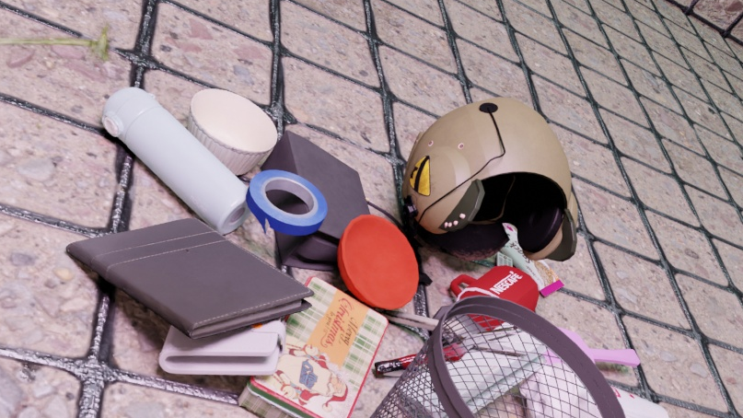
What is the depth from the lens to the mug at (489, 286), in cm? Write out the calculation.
Opposite edges: (468, 314), (537, 284)
Actual span parallel to the image plane ≈ 10.4 cm
Apparent span = √((537 − 468)² + (314 − 284)²) = 75 px
Focal length ≈ 840 px
Depth = focal length × actual span ÷ apparent span = 840 × 10.4 ÷ 75 = 116.5 cm
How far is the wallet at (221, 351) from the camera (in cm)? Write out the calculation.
Opposite edges: (162, 348), (285, 348)
Actual span parallel to the image plane ≈ 12.8 cm
Apparent span = 285 − 162 = 123 px
Depth = focal length × actual span ÷ apparent span = 840 × 12.8 ÷ 123 = 87.4 cm
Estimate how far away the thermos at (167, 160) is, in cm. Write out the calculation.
Opposite edges: (110, 95), (244, 220)
Actual span parallel to the image plane ≈ 22.0 cm
Apparent span = √((244 − 110)² + (220 − 95)²) = 183 px
Depth = focal length × actual span ÷ apparent span = 840 × 22.0 ÷ 183 = 101.0 cm
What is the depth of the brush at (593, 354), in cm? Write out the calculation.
Opposite edges: (544, 354), (638, 357)
Actual span parallel to the image plane ≈ 13.7 cm
Apparent span = √((638 − 544)² + (357 − 354)²) = 94 px
Depth = focal length × actual span ÷ apparent span = 840 × 13.7 ÷ 94 = 122.4 cm
